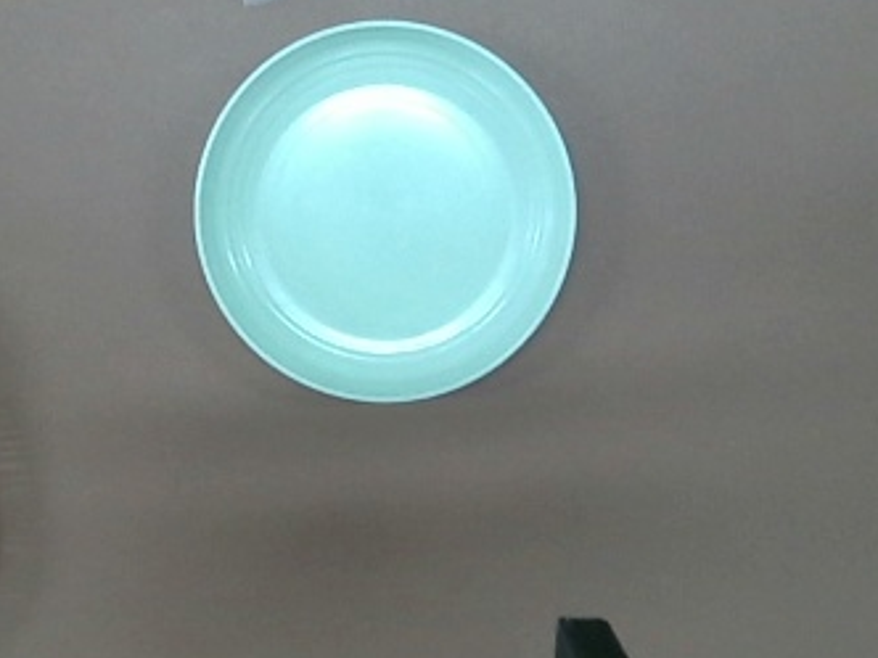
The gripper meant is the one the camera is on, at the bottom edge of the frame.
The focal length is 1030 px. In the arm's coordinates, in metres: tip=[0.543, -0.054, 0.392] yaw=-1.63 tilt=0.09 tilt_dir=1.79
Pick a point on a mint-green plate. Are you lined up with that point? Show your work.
Mint-green plate: pixel (384, 188)
Spot straight below the gripper: (367, 284)
Gap right in the picture: about 0.009 m
Gap up in the picture: about 0.051 m
Picture right, in the arm's axes = (cos(yaw), sin(yaw)) = (cos(-1.63), sin(-1.63)) = (-0.059, -0.998)
Picture up, in the arm's axes = (-sin(yaw), cos(yaw)) = (0.998, -0.059)
Move = gap right * picture right + gap up * picture up = 0.009 * (-0.059, -0.998) + 0.051 * (0.998, -0.059) = (0.050, -0.012) m
New position = tip + move = (0.543, -0.054) + (0.050, -0.012) = (0.593, -0.066) m
Distance to move = sqrt(0.050^2 + (-0.012)^2) = 0.051 m
Lined up (within 0.02 m)? 0.051 >= 0.02, so no
